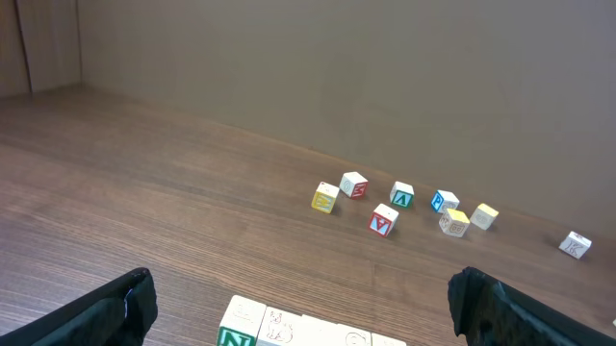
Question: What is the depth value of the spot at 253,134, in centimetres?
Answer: 62.4

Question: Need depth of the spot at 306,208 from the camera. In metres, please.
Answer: 0.447

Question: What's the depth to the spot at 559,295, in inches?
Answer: 16.6

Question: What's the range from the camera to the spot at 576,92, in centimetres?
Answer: 51.8

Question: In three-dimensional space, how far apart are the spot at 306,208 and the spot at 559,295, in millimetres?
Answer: 365

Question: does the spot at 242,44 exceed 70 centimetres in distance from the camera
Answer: No

